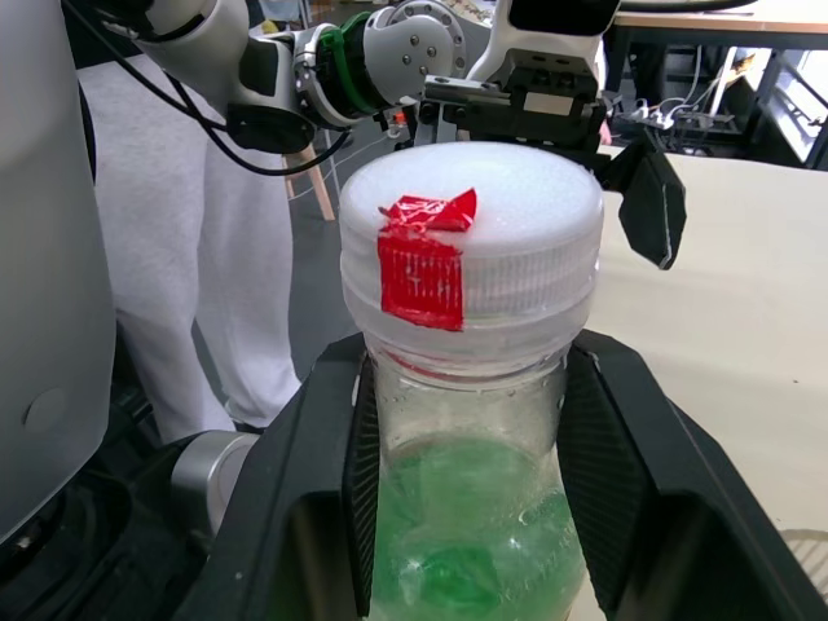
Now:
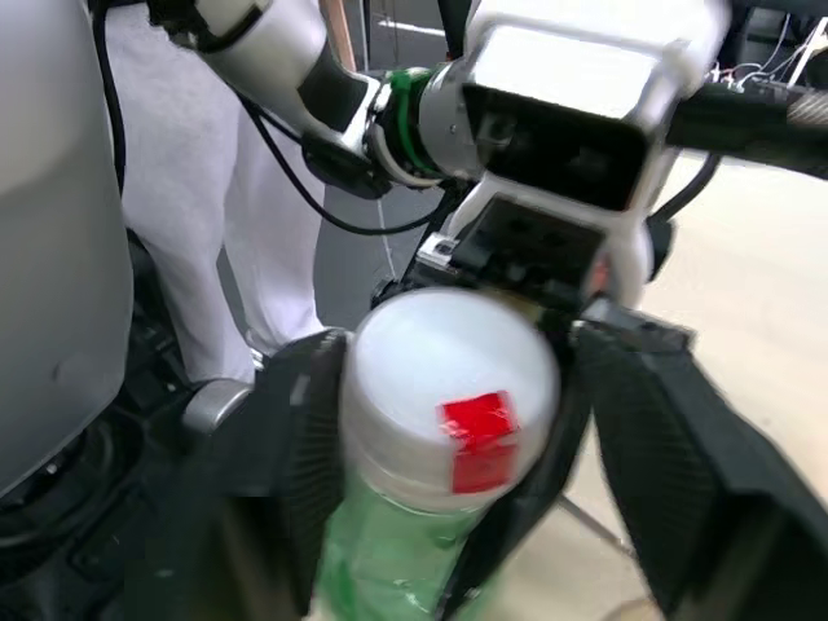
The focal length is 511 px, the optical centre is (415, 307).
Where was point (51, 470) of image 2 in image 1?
[23, 544]
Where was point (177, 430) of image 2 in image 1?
[167, 491]
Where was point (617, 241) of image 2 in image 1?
moved
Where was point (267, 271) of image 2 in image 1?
[243, 331]
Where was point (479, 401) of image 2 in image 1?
moved
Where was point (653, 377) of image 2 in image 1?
on the gripper
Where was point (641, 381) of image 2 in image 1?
on the gripper
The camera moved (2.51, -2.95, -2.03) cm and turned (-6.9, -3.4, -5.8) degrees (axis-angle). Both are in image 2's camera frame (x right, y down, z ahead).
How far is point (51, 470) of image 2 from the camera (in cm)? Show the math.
Same point in image 1: (23, 544)
Lens distortion: small
Corrected for the turn = (23, 544) rotated by (6.9, 3.4, 5.8) degrees = (67, 430)
Disparity in y = 430 - 470 = -40 px
Pixels from centre = 430 - 307 = 123 px
Depth = (focal length * move down - pixels from centre * move ahead) / disparity = (511 * (-2.95) - 123 * (-2.03)) / (-40) = (-1507.45 - (-249.69)) / (-40) = -1257.76 / (-40) = 31.4 cm
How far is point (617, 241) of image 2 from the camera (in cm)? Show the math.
Same point in image 1: it moved, so can't triangulate
Estimated depth ≈ 13.6 cm
